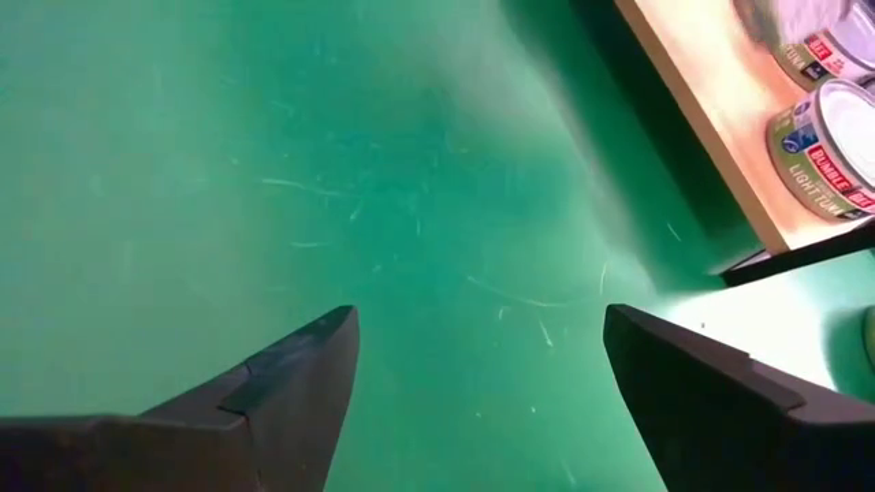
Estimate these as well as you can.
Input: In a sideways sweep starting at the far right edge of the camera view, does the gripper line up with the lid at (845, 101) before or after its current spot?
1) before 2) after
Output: 1) before
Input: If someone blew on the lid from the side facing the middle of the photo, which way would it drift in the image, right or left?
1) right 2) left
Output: 1) right
